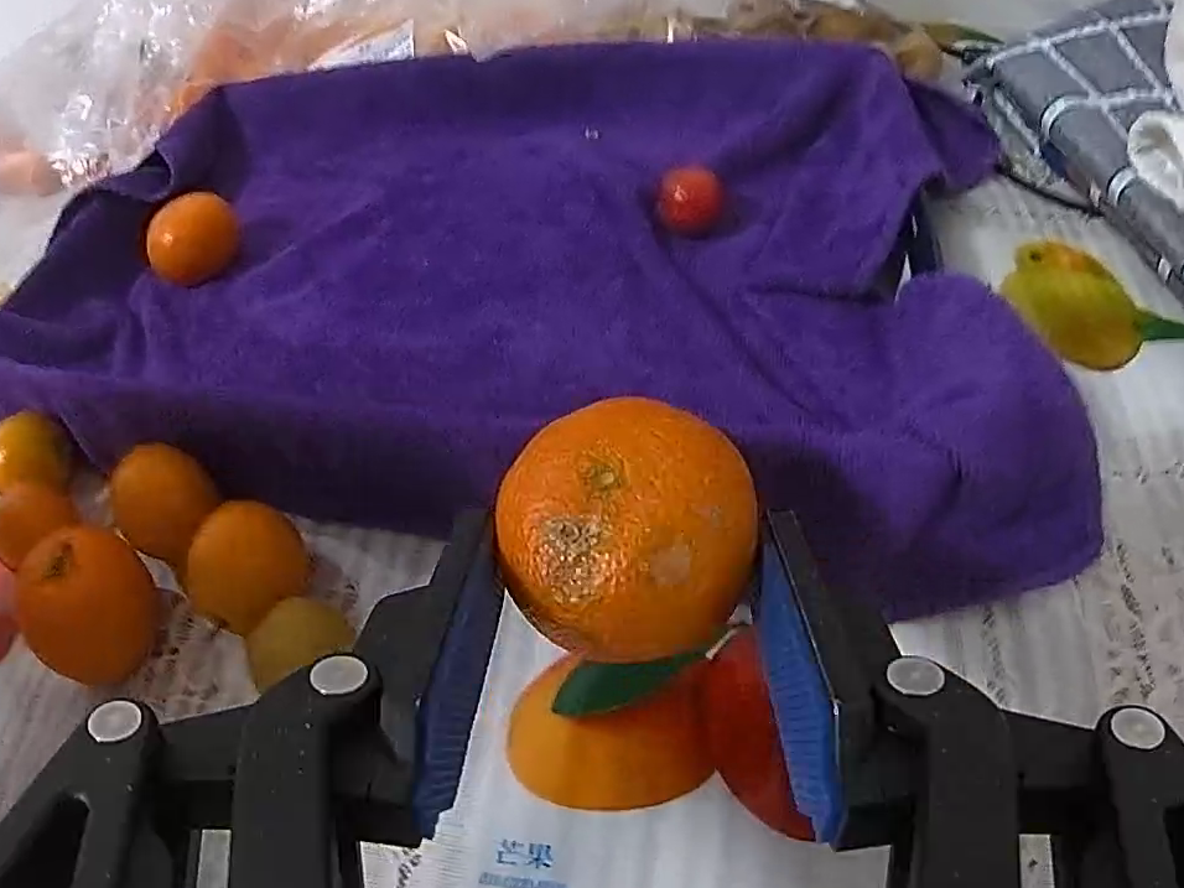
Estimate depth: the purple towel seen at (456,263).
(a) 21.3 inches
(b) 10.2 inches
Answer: (b) 10.2 inches
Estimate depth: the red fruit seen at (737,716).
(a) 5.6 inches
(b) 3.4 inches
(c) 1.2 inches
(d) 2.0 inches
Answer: (a) 5.6 inches
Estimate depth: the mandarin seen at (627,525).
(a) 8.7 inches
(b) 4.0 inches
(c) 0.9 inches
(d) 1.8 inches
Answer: (b) 4.0 inches
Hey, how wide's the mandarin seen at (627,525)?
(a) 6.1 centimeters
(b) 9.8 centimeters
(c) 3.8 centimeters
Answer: (c) 3.8 centimeters
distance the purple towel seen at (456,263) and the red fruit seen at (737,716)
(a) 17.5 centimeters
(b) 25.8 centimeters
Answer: (a) 17.5 centimeters
